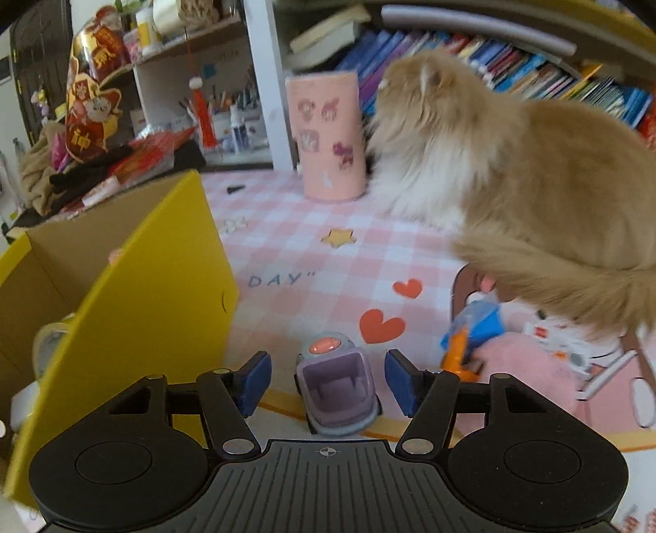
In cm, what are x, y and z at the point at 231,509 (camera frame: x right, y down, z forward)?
(-1.8, 4.0, 4.1)

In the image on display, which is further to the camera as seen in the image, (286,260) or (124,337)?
(286,260)

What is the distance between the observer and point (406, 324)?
0.726 feet

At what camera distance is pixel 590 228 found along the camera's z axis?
0.188m

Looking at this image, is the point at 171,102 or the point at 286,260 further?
the point at 171,102

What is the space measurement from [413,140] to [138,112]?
77.2 centimetres

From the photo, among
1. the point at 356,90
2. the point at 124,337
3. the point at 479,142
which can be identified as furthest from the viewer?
the point at 356,90

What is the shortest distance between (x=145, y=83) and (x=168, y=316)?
742 mm

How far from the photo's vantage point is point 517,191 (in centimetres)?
23.7

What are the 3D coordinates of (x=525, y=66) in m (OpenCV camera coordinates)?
(0.297, -0.328, 0.303)

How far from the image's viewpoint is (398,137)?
0.911 ft

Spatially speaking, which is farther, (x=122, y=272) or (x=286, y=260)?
(x=286, y=260)

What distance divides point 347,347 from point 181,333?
0.093 metres

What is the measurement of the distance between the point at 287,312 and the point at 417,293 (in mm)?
107

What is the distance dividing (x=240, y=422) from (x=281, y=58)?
502 millimetres

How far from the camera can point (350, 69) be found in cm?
41.8

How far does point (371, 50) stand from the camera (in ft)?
1.269

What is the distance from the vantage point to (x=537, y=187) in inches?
8.78

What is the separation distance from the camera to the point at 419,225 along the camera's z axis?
0.319m

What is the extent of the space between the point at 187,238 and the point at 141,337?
0.076 m

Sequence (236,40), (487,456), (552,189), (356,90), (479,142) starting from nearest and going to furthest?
(487,456)
(552,189)
(479,142)
(356,90)
(236,40)

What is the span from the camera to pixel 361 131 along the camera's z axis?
33.4 centimetres

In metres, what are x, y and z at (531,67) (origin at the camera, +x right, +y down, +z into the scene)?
(0.304, -0.327, 0.299)
